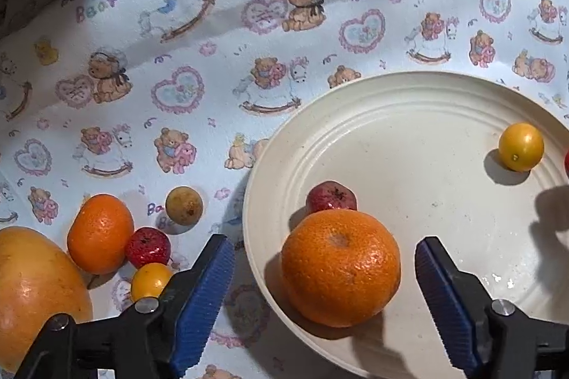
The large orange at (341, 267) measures 4.9 cm across.
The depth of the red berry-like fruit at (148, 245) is 15.8 cm.
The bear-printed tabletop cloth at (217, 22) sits 17.6 cm from the camera.
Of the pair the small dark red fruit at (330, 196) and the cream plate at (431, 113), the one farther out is the cream plate.
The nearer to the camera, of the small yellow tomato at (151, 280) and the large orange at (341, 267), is the large orange.
